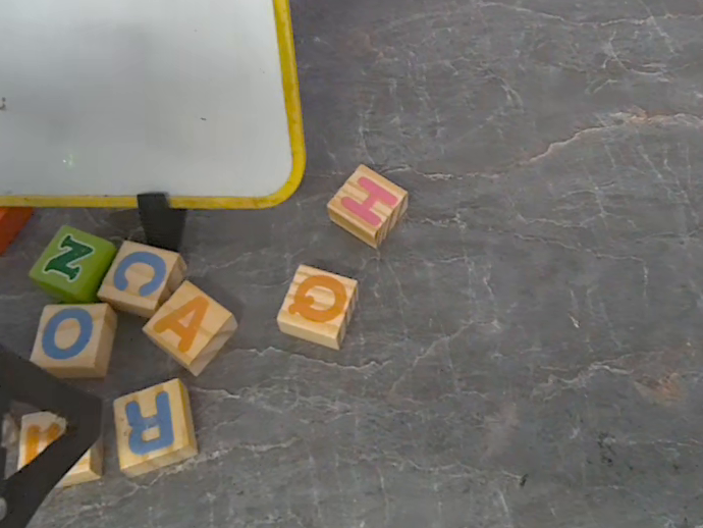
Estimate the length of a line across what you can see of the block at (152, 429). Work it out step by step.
Actual span ≈ 3.3 cm
Opposite edges: (145, 389), (160, 467)
Span in the image = sqrt((160 - 145)^2 + (467 - 389)^2) = 79 px
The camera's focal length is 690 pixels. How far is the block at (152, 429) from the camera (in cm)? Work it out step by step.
Distance = focal length * actual span / span in the image = 690 * 3.3 / 79 = 28.8 cm
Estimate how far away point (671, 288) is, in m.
0.341
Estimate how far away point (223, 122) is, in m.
0.319
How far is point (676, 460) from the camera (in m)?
0.301
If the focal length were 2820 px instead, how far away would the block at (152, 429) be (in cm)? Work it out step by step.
Distance = focal length * actual span / span in the image = 2820 * 3.3 / 79 = 117.8 cm
